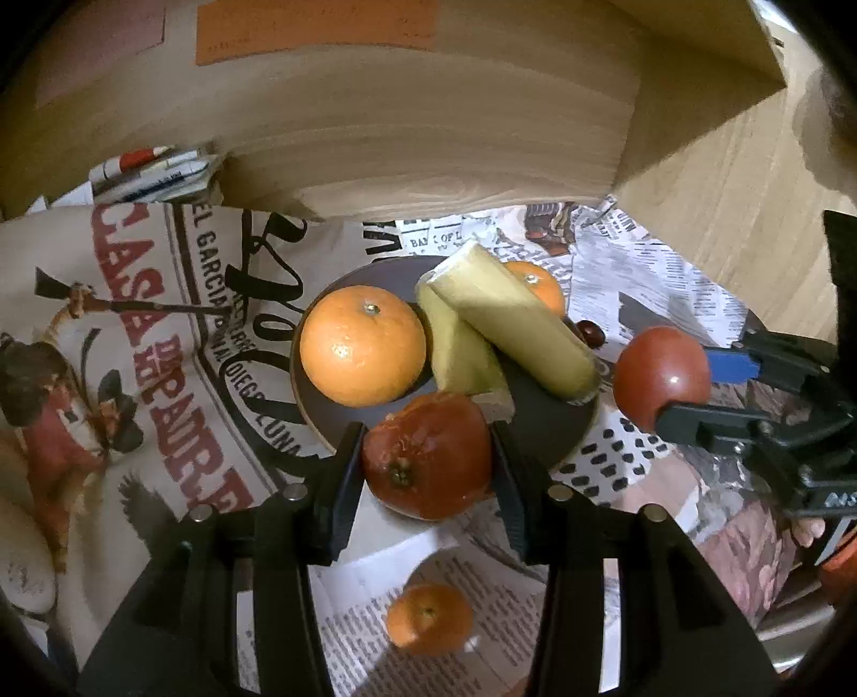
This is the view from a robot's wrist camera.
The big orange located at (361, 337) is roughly six centimetres across.
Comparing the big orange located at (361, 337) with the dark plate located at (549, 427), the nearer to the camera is the big orange.
